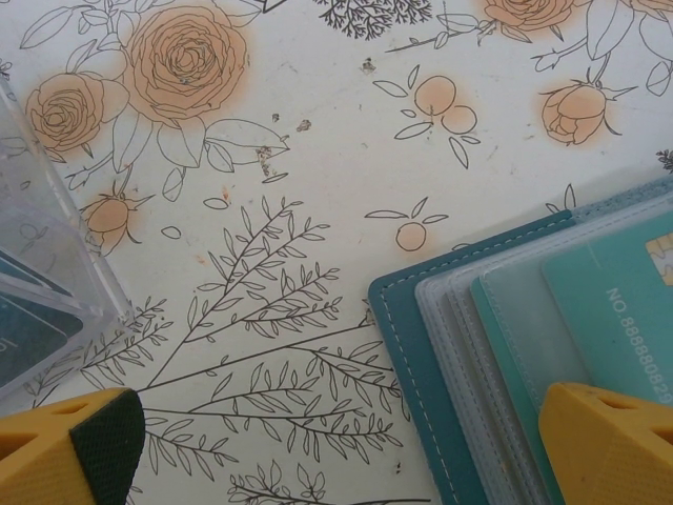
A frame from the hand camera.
**Question:** Could you work out the full three-part move from my fingertips to the teal credit card seen at 611,284, in inches? Reply in plain English.
**Answer:** 2.5 in right, 0.9 in up and 0.6 in forward in the gripper frame.

